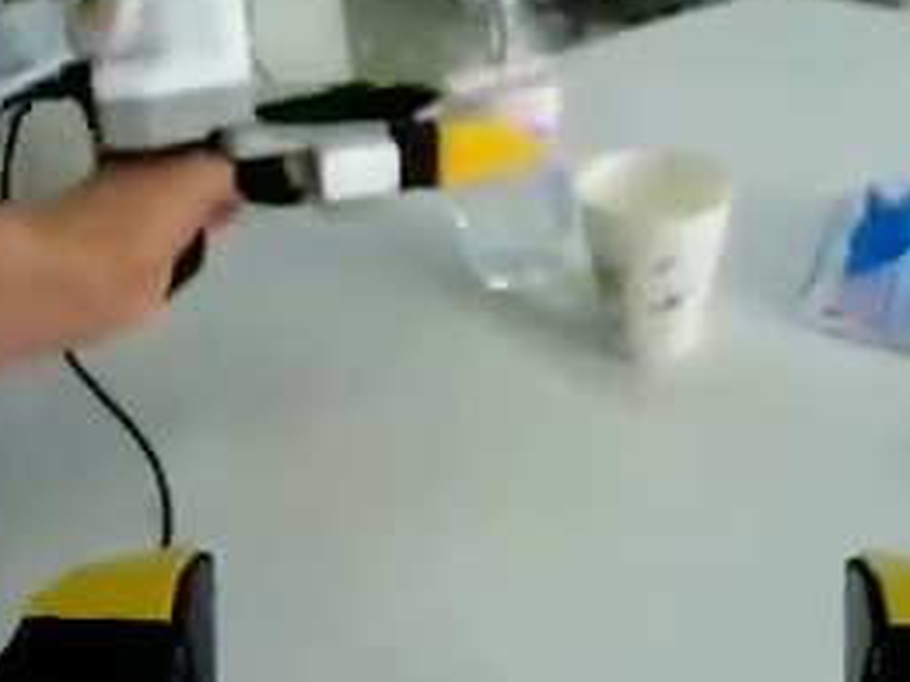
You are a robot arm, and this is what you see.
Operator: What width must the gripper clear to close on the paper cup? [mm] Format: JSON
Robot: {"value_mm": 57}
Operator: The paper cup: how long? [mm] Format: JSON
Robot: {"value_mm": 100}
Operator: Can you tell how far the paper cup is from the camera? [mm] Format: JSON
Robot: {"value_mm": 302}
